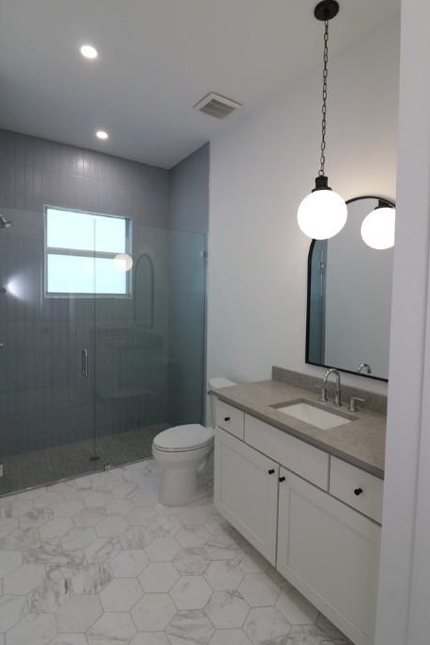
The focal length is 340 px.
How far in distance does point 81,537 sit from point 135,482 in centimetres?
64

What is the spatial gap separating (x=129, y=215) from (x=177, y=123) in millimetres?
1046

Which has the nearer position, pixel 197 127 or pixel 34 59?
pixel 34 59

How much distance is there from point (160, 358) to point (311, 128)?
2.26 metres

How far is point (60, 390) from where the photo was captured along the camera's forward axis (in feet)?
9.77

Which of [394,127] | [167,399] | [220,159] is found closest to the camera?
[394,127]

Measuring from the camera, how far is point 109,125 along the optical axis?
264cm

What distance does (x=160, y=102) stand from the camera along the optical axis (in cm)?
233

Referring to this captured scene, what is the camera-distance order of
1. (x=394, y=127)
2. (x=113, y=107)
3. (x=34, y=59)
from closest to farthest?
(x=394, y=127)
(x=34, y=59)
(x=113, y=107)

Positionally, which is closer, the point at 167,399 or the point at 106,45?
the point at 106,45

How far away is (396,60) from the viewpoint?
5.24 feet

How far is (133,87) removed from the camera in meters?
2.16

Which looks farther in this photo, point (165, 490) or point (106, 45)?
point (165, 490)

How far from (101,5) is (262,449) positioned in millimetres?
2257

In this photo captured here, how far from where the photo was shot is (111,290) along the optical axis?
2.93 metres

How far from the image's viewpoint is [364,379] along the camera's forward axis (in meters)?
1.80

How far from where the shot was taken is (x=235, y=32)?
1691mm

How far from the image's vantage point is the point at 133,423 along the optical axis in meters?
3.28

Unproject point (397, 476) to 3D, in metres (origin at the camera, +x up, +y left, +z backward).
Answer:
(-0.45, -0.54, -1.01)

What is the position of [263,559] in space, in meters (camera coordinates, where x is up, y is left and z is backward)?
(-1.27, -0.26, -1.86)

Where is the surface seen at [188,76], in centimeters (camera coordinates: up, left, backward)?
(152, 16, -204)

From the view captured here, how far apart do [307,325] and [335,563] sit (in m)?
1.20

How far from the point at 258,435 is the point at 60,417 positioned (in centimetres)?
206
